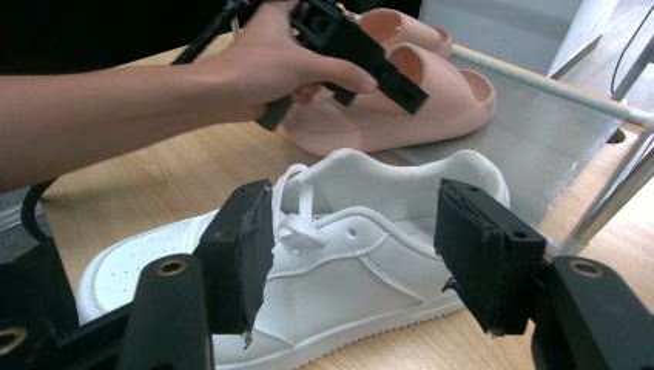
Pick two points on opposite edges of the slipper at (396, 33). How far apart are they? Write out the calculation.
Real size ≈ 13.5 cm
Opposite edges: (359, 18), (449, 54)
Size in pixels = √((449 − 359)² + (54 − 18)²) = 97 px
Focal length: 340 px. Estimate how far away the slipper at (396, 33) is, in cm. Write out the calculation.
Distance = focal length × real size ÷ size in pixels = 340 × 13.5 ÷ 97 = 47.3 cm
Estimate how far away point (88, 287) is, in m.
0.19
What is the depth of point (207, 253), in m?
0.07
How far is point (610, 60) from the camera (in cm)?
185.3
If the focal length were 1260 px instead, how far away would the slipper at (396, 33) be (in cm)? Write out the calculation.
Distance = focal length × real size ÷ size in pixels = 1260 × 13.5 ÷ 97 = 175.4 cm
